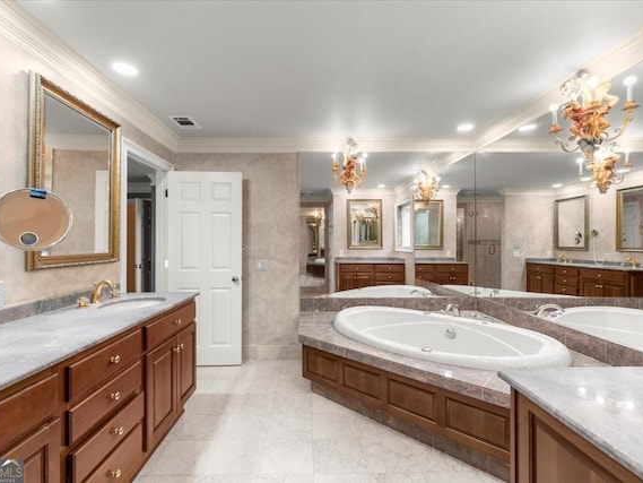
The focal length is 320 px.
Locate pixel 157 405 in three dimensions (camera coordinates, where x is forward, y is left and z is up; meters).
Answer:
(1.86, 0.97, -0.97)

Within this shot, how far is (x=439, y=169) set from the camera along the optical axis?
360 centimetres

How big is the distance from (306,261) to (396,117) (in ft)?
5.72

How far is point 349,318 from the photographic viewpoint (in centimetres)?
303

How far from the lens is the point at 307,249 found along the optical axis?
3.61 meters

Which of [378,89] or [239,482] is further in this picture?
[378,89]

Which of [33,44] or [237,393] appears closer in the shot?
[33,44]

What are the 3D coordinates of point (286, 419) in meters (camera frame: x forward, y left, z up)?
(2.34, 0.26, -1.31)

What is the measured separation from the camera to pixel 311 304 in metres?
3.55

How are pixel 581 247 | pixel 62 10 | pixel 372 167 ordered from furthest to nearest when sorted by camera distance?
1. pixel 372 167
2. pixel 581 247
3. pixel 62 10

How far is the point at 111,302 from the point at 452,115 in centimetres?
310

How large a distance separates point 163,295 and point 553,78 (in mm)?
3183

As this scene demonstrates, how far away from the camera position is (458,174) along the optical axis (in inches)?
137

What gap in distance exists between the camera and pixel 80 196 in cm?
201

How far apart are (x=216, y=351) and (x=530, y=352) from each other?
9.15 ft

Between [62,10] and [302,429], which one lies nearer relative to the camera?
[62,10]

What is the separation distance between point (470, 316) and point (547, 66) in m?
2.16

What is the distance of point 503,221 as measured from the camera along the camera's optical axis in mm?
3013

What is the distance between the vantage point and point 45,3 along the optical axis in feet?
4.98

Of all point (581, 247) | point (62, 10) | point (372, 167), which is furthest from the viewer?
point (372, 167)

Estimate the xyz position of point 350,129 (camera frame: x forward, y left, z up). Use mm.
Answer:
(3204, -291, 1125)

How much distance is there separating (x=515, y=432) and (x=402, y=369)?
3.46ft

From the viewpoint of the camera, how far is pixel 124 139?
2.51 m
